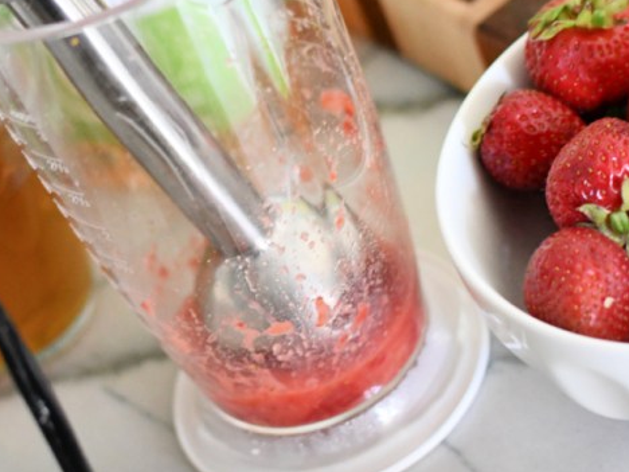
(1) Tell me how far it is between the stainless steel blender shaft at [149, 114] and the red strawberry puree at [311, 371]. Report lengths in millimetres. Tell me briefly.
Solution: That's roughly 108 mm.
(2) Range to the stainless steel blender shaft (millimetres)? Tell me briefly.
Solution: Around 563 mm.
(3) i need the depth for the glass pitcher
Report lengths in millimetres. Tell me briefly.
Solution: I'd estimate 586 mm.
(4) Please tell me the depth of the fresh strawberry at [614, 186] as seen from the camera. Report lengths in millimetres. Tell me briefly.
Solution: It's roughly 569 mm from the lens.
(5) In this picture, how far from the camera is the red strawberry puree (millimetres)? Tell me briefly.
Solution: The depth is 617 mm.
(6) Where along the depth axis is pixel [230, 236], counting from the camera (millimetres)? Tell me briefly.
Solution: Roughly 592 mm from the viewpoint.
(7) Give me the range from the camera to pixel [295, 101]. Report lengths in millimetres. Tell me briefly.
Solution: About 607 mm.
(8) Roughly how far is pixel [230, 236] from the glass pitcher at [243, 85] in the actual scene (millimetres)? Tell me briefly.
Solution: They're about 45 mm apart.
